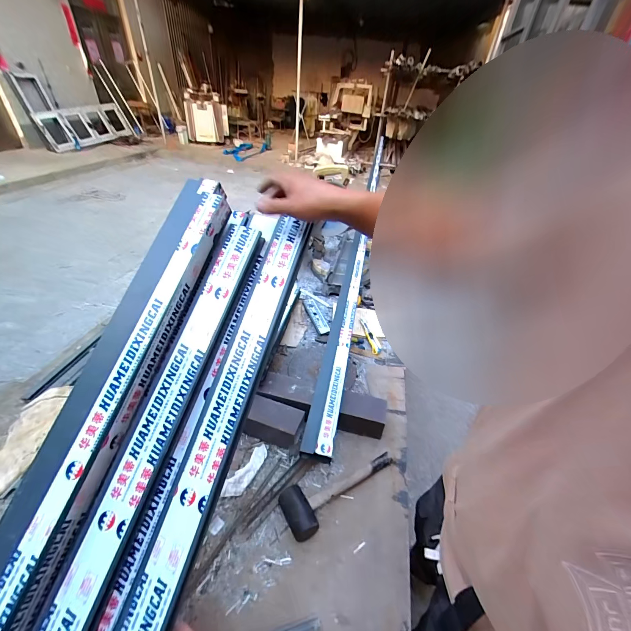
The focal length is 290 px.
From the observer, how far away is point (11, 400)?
0.840m

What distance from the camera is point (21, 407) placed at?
0.827 m

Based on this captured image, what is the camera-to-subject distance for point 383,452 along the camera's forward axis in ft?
2.600

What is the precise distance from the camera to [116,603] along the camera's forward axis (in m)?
0.392

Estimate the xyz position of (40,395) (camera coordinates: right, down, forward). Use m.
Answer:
(-0.773, 0.225, 0.825)

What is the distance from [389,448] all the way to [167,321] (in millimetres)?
655

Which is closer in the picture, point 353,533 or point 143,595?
point 143,595

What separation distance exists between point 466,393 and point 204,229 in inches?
70.74

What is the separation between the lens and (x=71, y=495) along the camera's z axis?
38.3 cm

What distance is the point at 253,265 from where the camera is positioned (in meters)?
0.538

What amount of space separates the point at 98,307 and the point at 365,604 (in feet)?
8.371

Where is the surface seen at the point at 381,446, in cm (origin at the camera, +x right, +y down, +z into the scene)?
(18.2, 36.2, 81.3)

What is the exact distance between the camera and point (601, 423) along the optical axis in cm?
20.3

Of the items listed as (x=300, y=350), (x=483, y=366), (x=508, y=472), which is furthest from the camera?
(x=483, y=366)

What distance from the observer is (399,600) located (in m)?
0.562

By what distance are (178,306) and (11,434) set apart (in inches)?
27.17

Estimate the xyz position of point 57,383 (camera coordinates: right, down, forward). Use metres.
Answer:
(-0.793, 0.210, 0.902)

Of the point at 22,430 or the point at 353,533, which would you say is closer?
the point at 353,533

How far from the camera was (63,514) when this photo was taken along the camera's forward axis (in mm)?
380

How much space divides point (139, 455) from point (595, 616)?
0.484 m

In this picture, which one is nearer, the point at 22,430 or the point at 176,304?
the point at 176,304

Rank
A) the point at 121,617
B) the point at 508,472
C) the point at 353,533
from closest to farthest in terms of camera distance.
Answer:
1. the point at 508,472
2. the point at 121,617
3. the point at 353,533

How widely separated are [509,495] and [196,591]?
2.039 feet
